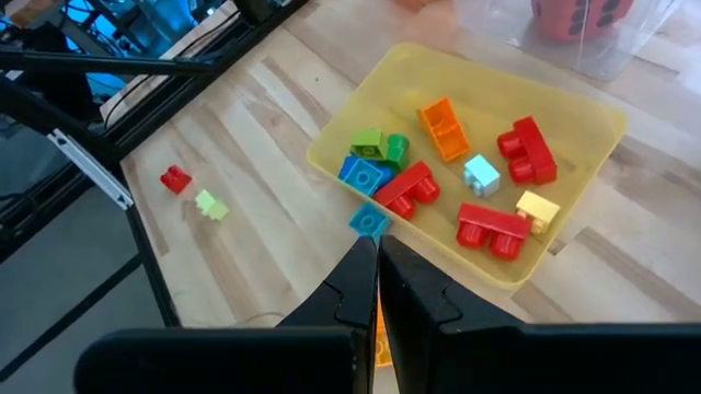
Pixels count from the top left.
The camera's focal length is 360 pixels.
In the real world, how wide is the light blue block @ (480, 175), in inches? approx. 1.1 inches
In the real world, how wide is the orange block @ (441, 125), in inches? approx. 1.3 inches
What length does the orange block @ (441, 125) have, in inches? approx. 2.5 inches
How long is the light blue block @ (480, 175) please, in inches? approx. 1.7 inches
